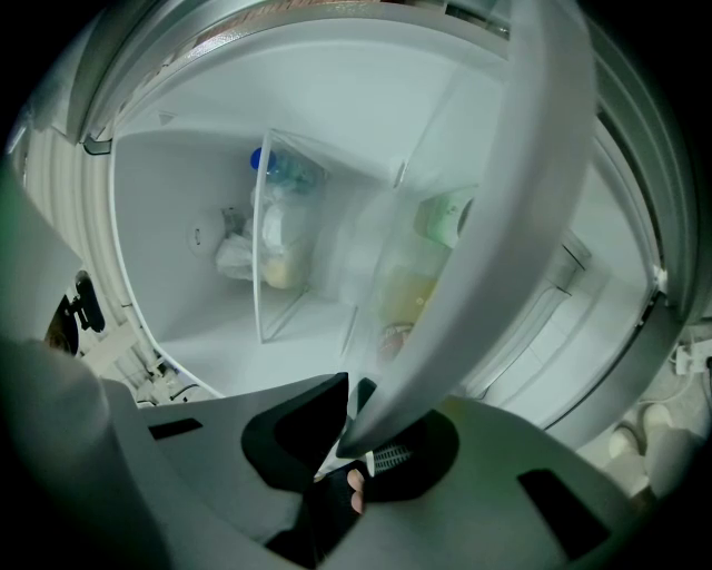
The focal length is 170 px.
camera range to point (x=264, y=328) = 0.396 metres
distance from camera to point (x=255, y=274) = 0.274 metres
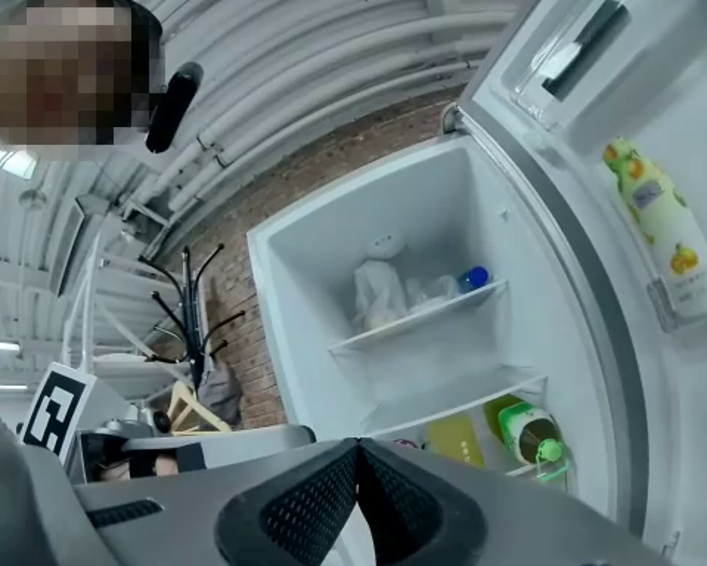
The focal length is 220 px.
camera range to point (x=356, y=309) = 0.705 metres
distance from camera to point (x=188, y=461) = 0.076 metres
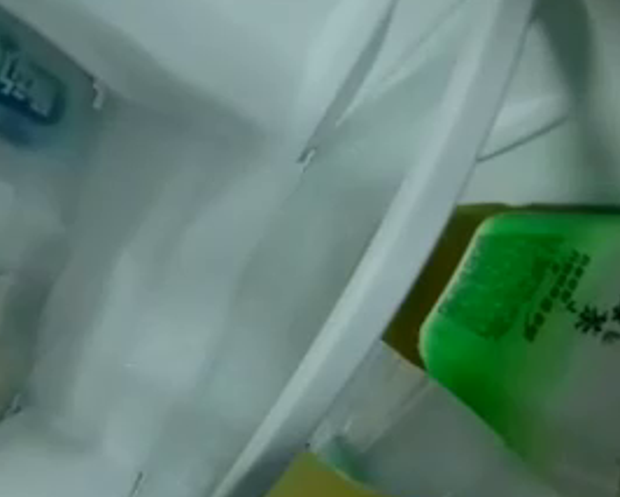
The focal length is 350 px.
camera range to point (x=178, y=183) = 0.342 metres
distance from camera to point (x=75, y=327) = 0.331 metres
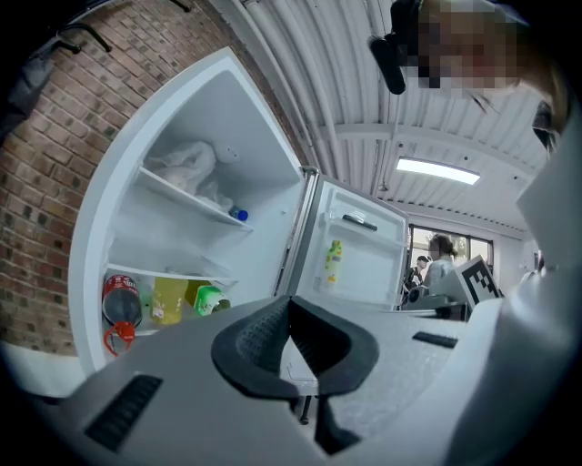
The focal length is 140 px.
camera range to point (x=215, y=228) = 0.634 metres
distance from camera to point (x=231, y=132) = 0.330 metres
